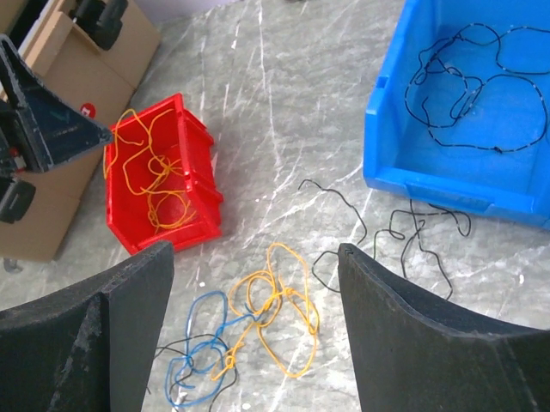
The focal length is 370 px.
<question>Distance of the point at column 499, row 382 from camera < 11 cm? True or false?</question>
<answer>True.</answer>
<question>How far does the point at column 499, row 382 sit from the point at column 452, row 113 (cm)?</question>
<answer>My estimate is 40.0 cm.</answer>
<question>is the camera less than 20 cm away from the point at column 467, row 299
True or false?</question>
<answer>False.</answer>
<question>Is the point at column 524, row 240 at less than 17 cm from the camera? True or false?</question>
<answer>False.</answer>
